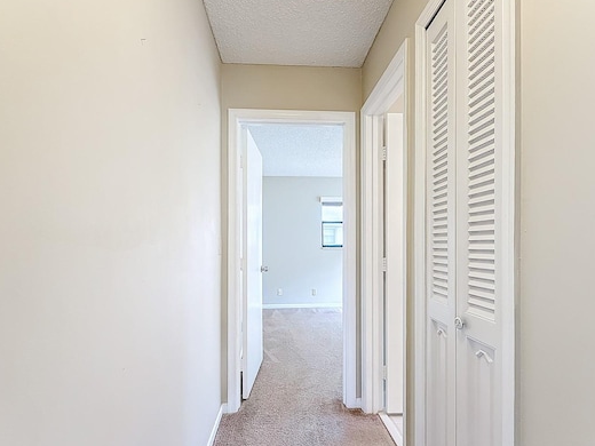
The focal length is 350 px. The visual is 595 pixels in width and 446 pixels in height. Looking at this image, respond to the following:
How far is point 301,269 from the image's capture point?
21.0 feet

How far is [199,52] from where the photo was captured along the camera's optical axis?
5.88 ft

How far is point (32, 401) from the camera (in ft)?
1.82

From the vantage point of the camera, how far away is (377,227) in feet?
7.69

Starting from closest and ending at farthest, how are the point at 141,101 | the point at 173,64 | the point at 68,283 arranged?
the point at 68,283
the point at 141,101
the point at 173,64

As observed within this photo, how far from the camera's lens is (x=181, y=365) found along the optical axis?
1.41 metres

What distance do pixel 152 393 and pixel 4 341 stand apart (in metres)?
0.68

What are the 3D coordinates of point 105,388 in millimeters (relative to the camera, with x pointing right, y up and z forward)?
(-442, -383, 786)

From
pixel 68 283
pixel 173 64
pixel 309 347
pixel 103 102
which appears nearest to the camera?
pixel 68 283

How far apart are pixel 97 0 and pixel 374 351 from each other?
2262mm

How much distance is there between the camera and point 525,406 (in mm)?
839

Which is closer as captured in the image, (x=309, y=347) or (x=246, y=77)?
(x=246, y=77)

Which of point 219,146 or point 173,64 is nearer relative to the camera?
point 173,64

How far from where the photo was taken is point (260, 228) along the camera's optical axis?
3.21m

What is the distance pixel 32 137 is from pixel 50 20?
222 mm

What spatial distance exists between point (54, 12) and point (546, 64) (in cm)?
100

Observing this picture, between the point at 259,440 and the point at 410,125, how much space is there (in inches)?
75.4

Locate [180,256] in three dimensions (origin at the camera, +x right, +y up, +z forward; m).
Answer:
(-0.48, -0.14, 1.41)

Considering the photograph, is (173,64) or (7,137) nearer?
(7,137)

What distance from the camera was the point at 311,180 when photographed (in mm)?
6474

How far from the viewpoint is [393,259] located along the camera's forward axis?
2.36m

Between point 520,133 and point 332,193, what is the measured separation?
564 cm

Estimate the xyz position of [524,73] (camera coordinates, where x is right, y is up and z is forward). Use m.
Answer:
(0.55, 0.36, 0.87)
